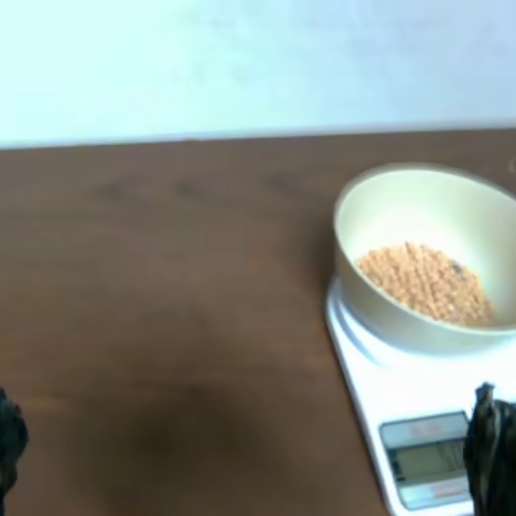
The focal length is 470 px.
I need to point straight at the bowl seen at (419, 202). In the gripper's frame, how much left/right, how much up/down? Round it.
right by 15 centimetres, down by 6 centimetres
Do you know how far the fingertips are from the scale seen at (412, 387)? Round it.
28 centimetres
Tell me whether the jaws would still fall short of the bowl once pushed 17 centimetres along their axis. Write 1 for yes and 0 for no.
1
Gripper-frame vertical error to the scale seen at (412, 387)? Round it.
down by 16 centimetres
